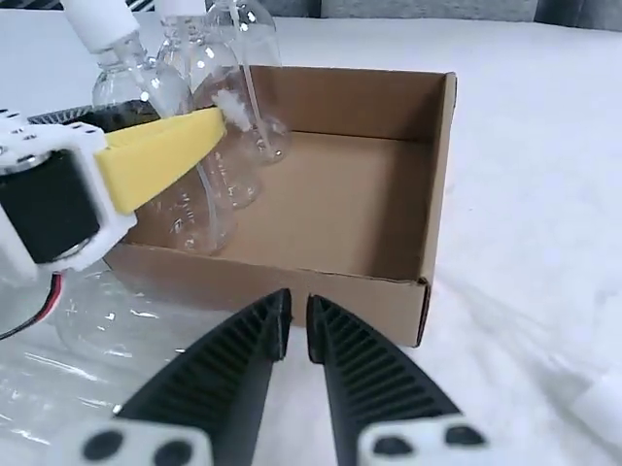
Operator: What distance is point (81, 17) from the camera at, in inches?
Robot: Looks like 6.4 in.
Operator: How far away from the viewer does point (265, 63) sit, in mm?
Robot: 262 mm or so.
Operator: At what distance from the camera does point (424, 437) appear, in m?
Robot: 0.076 m from the camera.
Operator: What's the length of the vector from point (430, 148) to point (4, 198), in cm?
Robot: The distance is about 24.2 cm.
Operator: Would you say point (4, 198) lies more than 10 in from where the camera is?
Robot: Nope.
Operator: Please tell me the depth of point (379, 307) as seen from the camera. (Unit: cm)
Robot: Point (379, 307) sits about 18.5 cm away.
